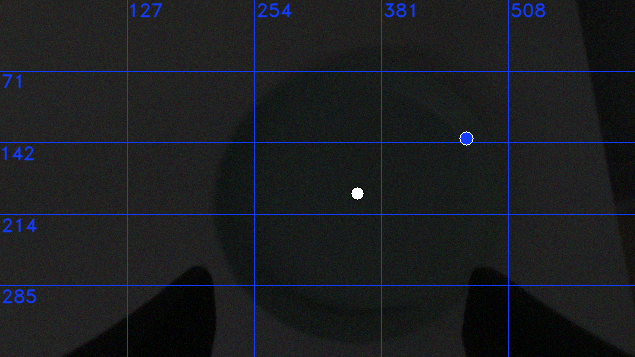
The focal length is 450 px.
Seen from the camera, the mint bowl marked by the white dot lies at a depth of 30 centimeters.
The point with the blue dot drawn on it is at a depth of 30 centimeters.
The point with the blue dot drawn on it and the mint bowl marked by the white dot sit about 8 centimeters from each other.
